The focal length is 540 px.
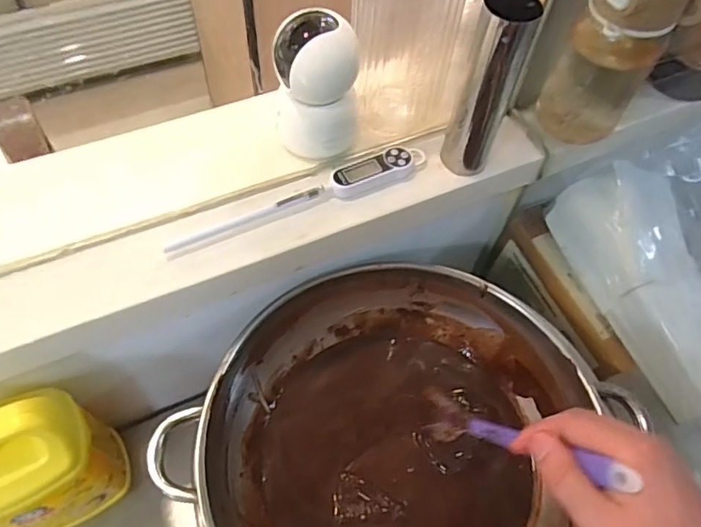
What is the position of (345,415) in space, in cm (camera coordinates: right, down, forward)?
(-0.5, 15.7, 55.1)

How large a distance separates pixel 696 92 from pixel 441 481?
18.92 inches

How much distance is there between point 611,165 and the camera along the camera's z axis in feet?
1.828

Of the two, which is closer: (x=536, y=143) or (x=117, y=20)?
(x=536, y=143)

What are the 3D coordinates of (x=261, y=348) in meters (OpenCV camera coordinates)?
(-0.089, 0.086, 0.538)

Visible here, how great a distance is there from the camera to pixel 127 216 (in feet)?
2.130

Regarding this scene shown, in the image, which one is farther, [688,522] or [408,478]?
[408,478]

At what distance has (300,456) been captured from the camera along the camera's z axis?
0.522 metres

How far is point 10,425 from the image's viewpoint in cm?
41.5

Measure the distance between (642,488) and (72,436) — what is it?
1.409 feet

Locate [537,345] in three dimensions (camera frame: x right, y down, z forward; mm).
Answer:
(186, 82, 539)

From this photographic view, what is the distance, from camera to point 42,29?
218.7cm

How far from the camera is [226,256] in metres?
0.452

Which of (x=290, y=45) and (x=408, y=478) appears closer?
(x=290, y=45)

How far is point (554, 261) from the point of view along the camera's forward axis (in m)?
0.606

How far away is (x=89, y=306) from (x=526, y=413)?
42.7 centimetres

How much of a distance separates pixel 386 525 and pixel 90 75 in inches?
93.25

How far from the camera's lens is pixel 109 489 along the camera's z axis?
54.5cm

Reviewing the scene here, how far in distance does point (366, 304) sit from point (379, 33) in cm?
27.3

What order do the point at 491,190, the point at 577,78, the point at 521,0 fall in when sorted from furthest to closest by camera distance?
the point at 491,190, the point at 577,78, the point at 521,0

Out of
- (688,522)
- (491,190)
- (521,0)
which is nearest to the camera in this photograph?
(688,522)

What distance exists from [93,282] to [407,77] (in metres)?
0.318

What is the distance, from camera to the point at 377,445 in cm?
53.5
